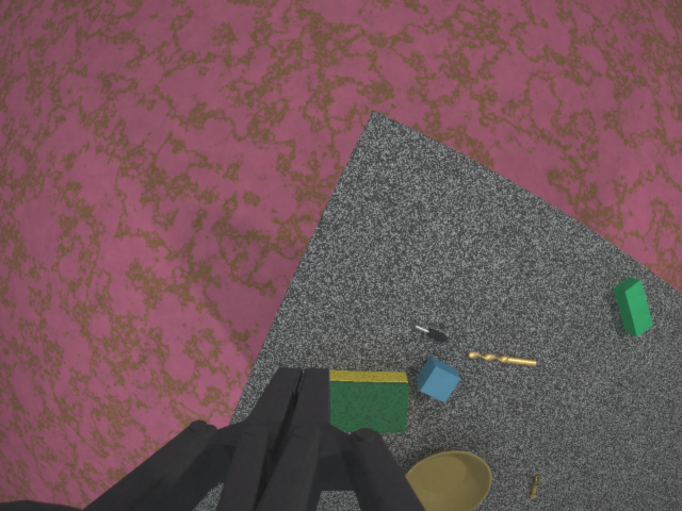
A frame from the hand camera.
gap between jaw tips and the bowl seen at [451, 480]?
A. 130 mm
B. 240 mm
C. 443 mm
C
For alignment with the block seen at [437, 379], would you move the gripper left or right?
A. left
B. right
B
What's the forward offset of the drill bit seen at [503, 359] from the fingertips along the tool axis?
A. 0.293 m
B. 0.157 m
A
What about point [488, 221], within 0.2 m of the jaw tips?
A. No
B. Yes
A
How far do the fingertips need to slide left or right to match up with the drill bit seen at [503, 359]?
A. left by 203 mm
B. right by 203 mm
B
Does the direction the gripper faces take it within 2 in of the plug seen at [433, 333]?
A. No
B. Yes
A
